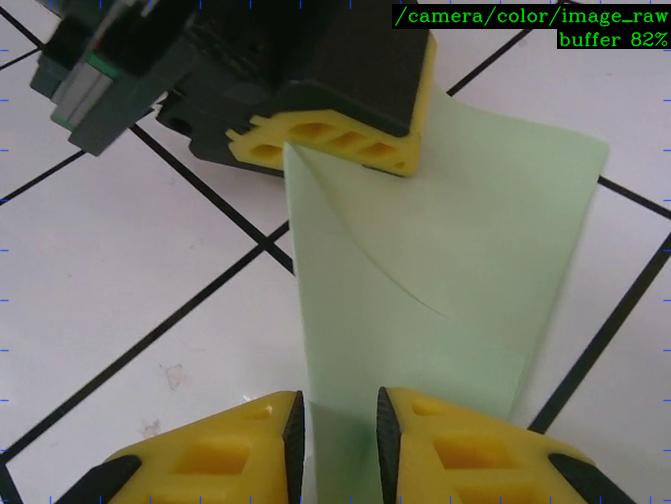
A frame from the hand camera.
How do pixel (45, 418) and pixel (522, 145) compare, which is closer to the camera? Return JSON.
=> {"value": "pixel (45, 418)"}
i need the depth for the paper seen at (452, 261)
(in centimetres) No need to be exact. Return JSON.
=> {"value_cm": 14}
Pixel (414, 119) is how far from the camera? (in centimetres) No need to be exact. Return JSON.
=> {"value_cm": 11}
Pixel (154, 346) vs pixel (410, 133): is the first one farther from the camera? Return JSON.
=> {"value": true}
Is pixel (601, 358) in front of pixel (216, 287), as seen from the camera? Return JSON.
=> {"value": true}
